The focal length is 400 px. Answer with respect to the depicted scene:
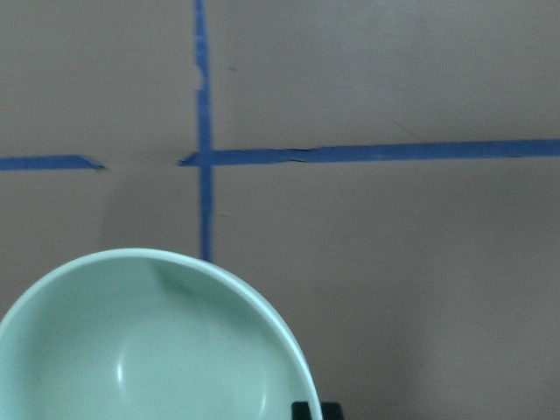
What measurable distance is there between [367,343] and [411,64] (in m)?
0.17

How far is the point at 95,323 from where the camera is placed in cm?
18.7

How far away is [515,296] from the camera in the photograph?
0.23 m

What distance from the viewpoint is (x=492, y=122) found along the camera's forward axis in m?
0.23

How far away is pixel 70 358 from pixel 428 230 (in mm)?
202

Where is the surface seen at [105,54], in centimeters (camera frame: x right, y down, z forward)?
(-11.8, -10.4, 27.2)

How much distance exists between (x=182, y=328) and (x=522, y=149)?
0.21 m

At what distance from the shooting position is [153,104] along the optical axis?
0.878 feet

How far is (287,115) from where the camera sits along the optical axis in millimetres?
254

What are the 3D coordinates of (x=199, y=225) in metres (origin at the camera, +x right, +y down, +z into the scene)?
(-0.053, 0.011, 0.264)

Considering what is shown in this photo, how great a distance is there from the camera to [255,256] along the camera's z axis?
25.8 centimetres

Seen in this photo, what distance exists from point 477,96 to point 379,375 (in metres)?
0.18

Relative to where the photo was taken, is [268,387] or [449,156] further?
[449,156]

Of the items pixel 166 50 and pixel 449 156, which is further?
pixel 166 50

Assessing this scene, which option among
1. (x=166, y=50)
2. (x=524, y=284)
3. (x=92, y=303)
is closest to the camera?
(x=92, y=303)

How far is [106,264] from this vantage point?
0.578 feet

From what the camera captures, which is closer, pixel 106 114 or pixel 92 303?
pixel 92 303

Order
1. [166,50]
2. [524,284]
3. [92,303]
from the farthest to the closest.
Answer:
[166,50]
[524,284]
[92,303]

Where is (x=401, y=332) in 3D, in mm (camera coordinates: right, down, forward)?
(73, 75, 245)

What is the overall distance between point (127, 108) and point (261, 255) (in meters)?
0.13

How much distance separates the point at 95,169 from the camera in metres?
0.27

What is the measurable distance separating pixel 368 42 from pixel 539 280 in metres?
0.17

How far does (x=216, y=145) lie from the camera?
261 mm
